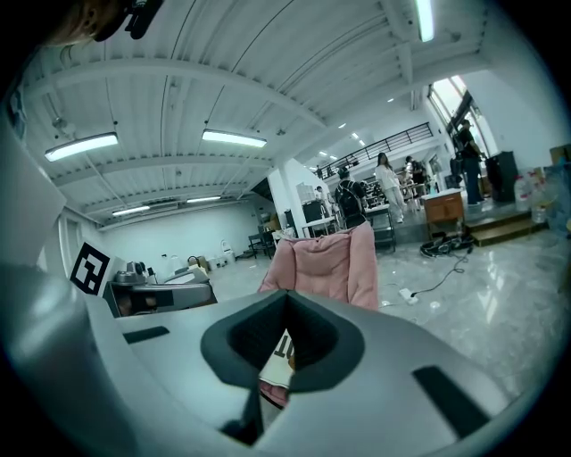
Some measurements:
The picture puts the chair at <326, 260> at a depth of 0.71 m.
The surface at <200, 173> sits 3.10 m from the camera.
Looking through the camera, the surface at <283, 132> is about 2.08 m away.
Of the surface at <382, 262> and the surface at <215, 240>, the one with the larger depth is the surface at <215, 240>.
